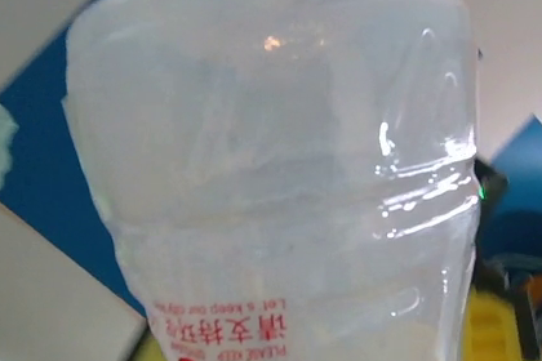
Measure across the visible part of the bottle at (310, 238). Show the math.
Physical size ≈ 5.5 cm
Edge pixels: (113, 243), (476, 234)
Size in the image = √((476 − 113)² + (243 − 234)²) = 363 px
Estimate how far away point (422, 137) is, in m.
0.076
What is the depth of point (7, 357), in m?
0.690
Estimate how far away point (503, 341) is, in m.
0.164
